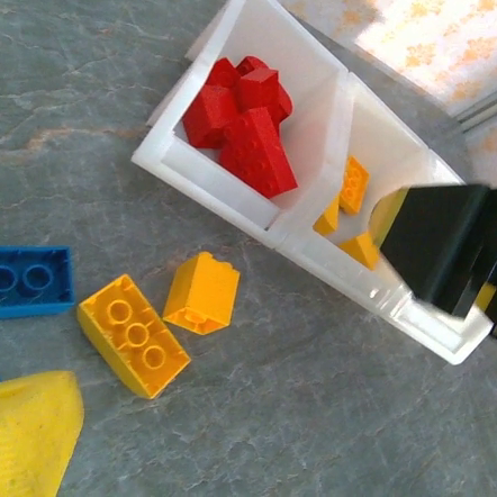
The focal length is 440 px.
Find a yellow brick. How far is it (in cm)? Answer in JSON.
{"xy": [202, 291], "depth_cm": 27.2}
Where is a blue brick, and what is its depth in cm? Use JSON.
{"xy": [8, 282], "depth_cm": 21.8}
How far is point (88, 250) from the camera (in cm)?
26.7
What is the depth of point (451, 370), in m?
0.480
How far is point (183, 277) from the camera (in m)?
0.283
